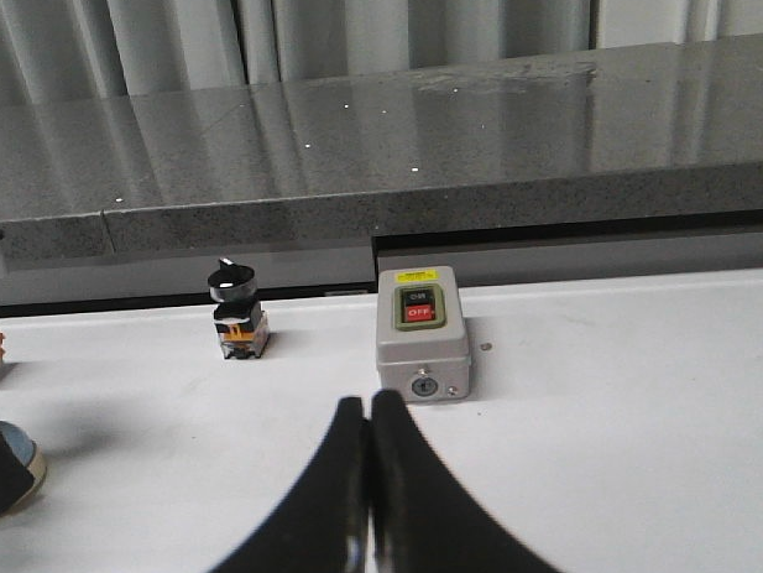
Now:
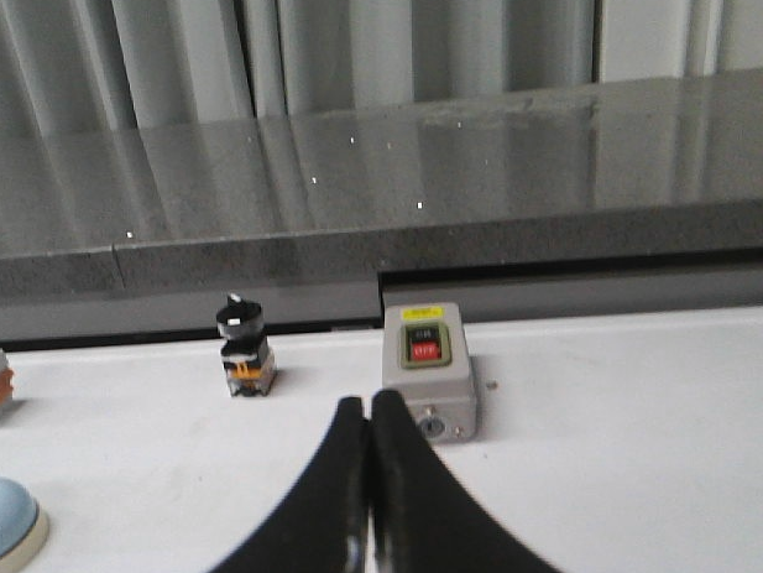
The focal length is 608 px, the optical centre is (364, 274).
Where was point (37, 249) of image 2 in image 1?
[26, 212]
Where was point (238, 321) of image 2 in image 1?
[230, 284]
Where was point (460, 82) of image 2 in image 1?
[457, 49]
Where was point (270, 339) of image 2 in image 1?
[263, 303]
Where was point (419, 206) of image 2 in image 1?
[415, 170]
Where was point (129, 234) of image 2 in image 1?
[119, 199]
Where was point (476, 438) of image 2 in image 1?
[470, 397]
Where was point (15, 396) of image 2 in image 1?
[6, 359]
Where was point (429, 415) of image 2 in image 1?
[423, 374]
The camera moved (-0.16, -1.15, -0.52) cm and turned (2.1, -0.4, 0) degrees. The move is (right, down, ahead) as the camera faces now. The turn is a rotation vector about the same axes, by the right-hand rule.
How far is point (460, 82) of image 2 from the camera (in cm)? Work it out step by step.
Match in image 1: (457, 49)
Lens distortion: small
Corrected for the turn = (457, 49) rotated by (-2.1, 0.4, 0) degrees = (460, 74)
Disparity in y = 74 - 82 = -8 px, too small to triangulate
Depth ≈ 109.6 cm
